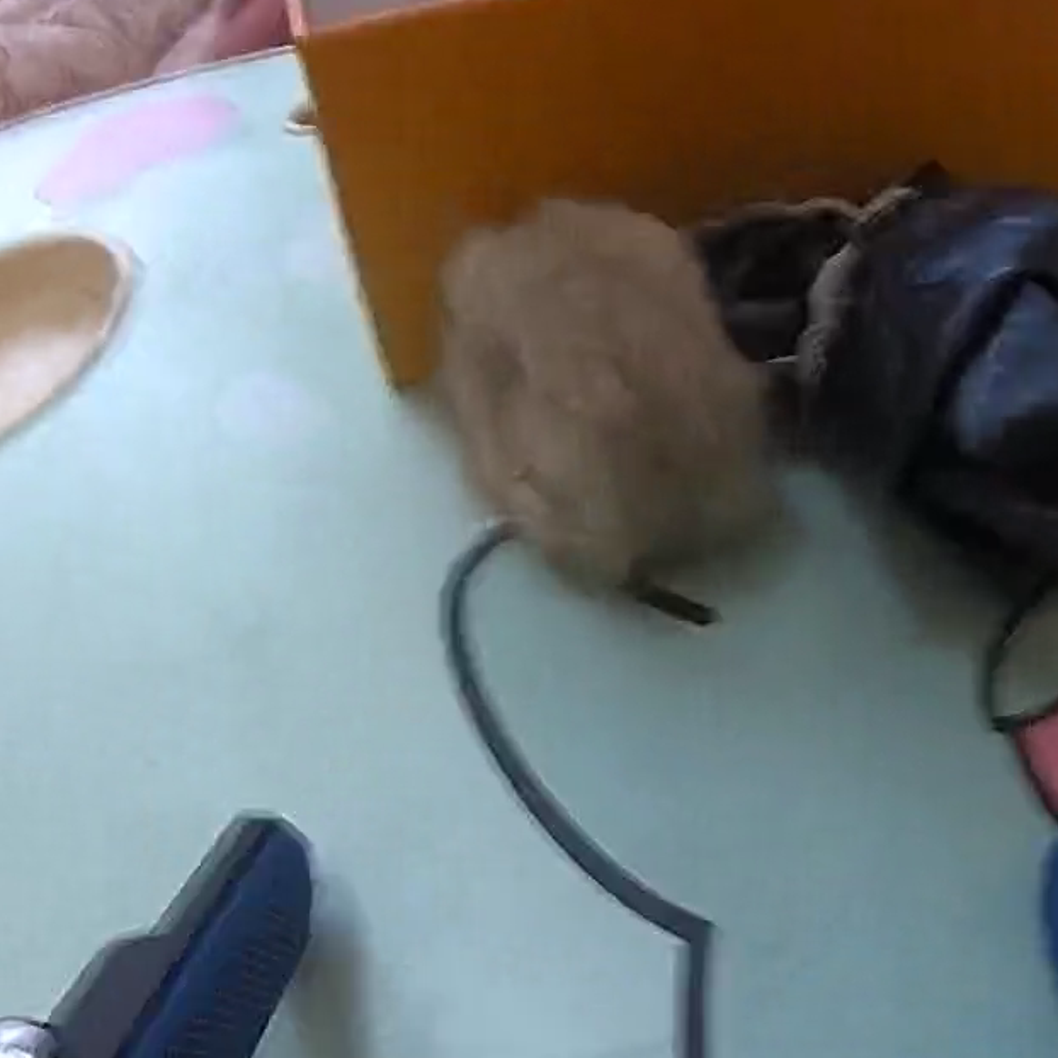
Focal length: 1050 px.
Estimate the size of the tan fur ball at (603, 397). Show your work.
Physical size ≈ 5.1 cm
Edge pixels: (530, 215), (671, 565)
Apparent size = √((671 − 530)² + (565 − 215)²) = 377 px
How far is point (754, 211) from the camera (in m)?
0.164
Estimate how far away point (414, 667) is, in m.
0.139
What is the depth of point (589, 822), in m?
0.125
